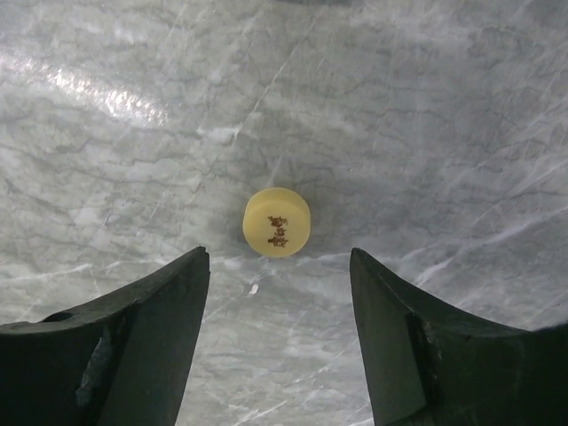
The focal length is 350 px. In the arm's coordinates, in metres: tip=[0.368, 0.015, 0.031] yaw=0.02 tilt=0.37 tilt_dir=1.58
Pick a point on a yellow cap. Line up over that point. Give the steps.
Yellow cap: at (277, 225)
Where the gripper would land: (278, 246)
Gap right in the image ≈ -0.001 m
Gap up in the image ≈ 0.010 m
Image right, in the arm's axes = (cos(yaw), sin(yaw)) = (cos(0.02), sin(0.02)) = (1.000, 0.020)
Image up, in the arm's axes = (-sin(yaw), cos(yaw)) = (-0.020, 1.000)
Move = gap right * image right + gap up * image up = -0.001 * (1.000, 0.020) + 0.010 * (-0.020, 1.000) = (-0.001, 0.010) m
Goal = tip + move = (0.368, 0.015) + (-0.001, 0.010) = (0.367, 0.025) m
Length of the move = sqrt((-0.001)^2 + 0.010^2) = 0.010 m
Lined up before the move (within 0.02 m)? 0.010 < 0.02, so yes
